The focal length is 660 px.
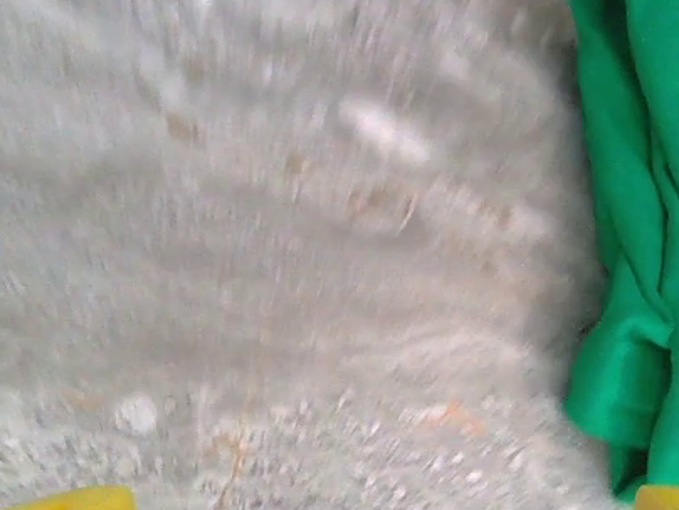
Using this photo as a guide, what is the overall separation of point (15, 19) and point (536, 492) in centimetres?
20.6

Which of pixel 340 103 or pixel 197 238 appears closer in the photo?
pixel 197 238

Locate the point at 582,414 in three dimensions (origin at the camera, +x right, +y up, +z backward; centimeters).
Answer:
(7.5, -5.0, -19.9)

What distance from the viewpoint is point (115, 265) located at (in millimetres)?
182

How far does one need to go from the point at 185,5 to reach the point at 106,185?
63 mm

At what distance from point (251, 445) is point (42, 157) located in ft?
0.316

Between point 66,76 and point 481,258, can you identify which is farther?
point 481,258

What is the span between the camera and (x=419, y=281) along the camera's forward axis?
20.6 cm

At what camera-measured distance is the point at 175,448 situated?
0.174 meters

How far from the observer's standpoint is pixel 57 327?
174 mm

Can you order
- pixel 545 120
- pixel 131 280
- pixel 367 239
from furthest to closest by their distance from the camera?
1. pixel 545 120
2. pixel 367 239
3. pixel 131 280

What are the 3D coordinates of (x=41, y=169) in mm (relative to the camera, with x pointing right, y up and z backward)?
(-80, 23, -182)

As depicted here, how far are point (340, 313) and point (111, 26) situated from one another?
10.8cm

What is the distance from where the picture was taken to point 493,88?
0.232m

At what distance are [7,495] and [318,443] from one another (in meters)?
0.078

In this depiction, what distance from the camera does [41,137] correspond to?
184 mm

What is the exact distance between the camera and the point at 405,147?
0.216 m

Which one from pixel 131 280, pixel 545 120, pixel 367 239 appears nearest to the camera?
pixel 131 280

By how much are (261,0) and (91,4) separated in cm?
5.1

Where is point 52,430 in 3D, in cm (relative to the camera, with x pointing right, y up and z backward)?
(-7.2, -4.4, -16.7)

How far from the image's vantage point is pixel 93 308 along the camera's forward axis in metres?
0.177

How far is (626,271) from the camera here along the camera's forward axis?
19.9cm

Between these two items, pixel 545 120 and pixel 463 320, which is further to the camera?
pixel 545 120
